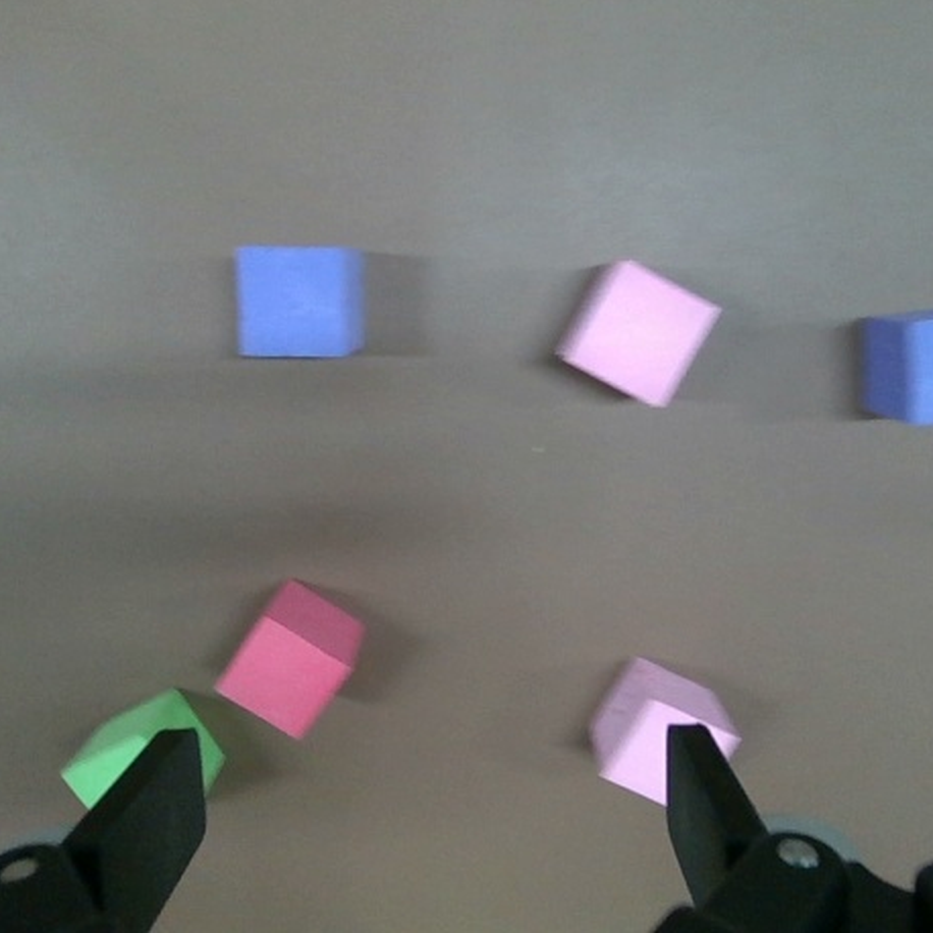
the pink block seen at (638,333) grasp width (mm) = 66
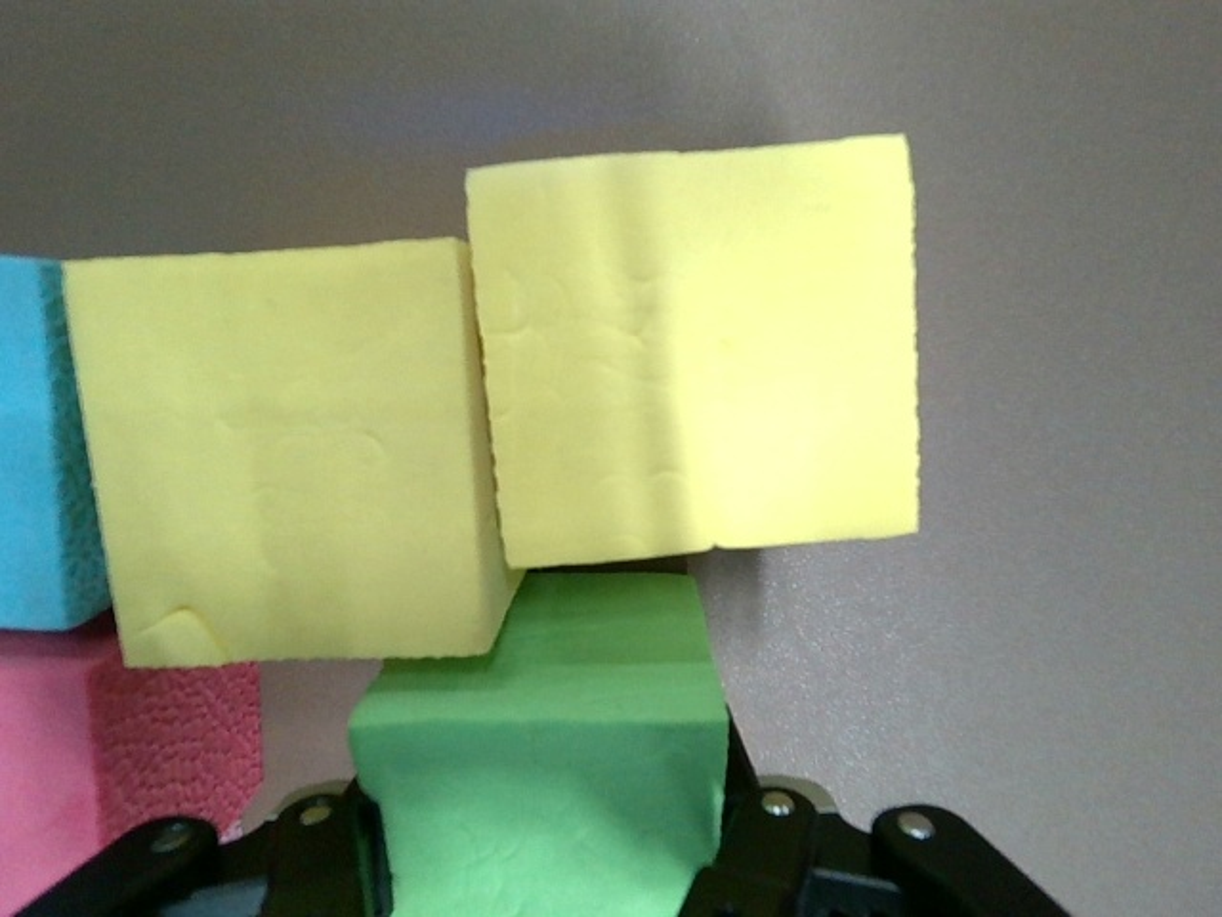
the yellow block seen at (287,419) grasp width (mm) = 61
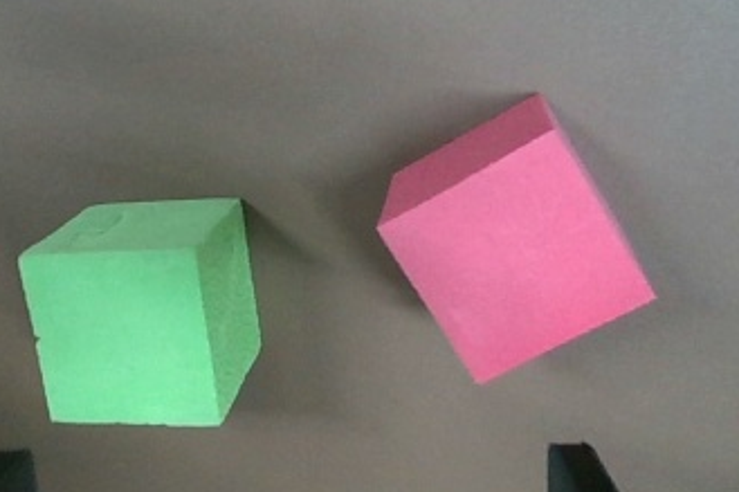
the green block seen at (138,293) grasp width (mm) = 76
